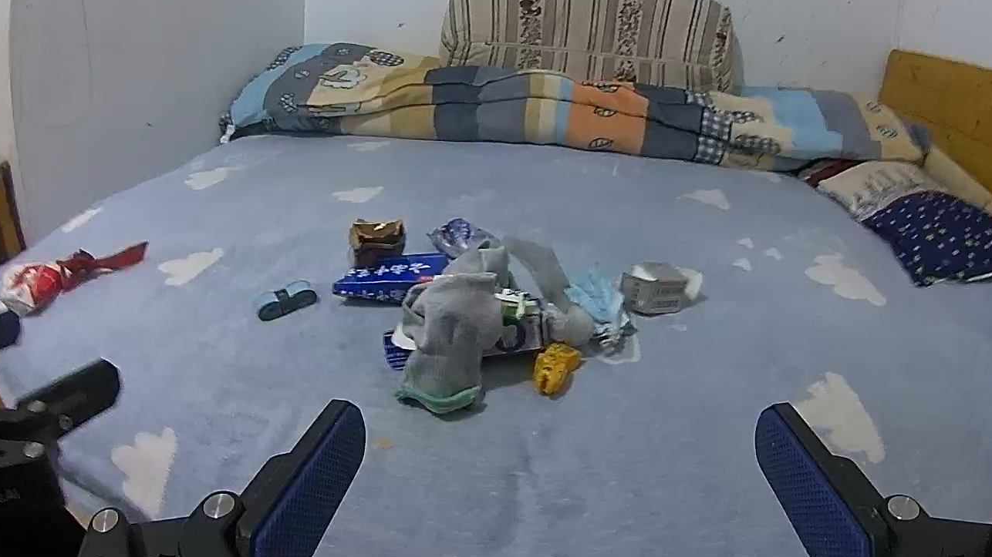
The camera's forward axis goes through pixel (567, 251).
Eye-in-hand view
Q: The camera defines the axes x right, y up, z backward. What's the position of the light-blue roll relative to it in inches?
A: (-10.3, -1.3, -15.6)
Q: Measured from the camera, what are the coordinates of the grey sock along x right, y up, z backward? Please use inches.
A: (-3.0, -1.8, -11.8)
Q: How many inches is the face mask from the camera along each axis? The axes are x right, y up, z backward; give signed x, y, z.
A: (1.4, -1.3, -17.1)
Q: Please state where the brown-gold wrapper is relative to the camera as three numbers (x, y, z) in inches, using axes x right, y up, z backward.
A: (-6.9, 1.0, -16.7)
